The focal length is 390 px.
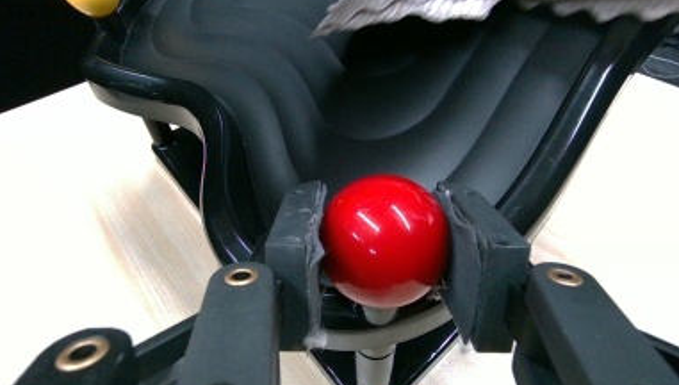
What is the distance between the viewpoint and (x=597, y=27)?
0.436ft

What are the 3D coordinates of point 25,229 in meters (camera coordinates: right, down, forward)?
(-0.228, 0.027, 0.283)

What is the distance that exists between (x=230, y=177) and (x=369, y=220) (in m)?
0.089

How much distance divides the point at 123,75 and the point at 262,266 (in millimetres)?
164

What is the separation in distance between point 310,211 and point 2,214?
32.2cm

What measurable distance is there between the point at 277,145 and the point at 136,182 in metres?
0.197

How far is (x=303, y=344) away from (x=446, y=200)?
1.87 inches

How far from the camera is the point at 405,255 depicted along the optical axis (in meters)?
0.085

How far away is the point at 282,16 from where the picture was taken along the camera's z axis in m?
0.197

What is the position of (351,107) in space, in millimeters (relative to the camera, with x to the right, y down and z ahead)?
(5, -37, 167)

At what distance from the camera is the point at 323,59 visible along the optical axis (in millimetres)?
179

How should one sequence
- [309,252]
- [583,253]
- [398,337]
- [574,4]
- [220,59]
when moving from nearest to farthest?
1. [309,252]
2. [398,337]
3. [574,4]
4. [220,59]
5. [583,253]

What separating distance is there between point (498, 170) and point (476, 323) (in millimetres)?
69

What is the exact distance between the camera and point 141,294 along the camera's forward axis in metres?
0.242

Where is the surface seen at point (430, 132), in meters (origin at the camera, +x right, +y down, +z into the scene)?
(0.035, -0.023, 0.149)

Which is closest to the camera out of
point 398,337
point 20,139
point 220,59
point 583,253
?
point 398,337

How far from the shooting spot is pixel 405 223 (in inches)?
3.39

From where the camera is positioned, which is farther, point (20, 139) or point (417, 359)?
point (20, 139)

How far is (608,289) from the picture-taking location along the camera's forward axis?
229mm

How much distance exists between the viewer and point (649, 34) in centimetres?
12.7

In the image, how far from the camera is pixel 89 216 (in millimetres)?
288

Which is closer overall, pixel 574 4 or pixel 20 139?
pixel 574 4

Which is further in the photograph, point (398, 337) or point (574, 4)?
point (574, 4)
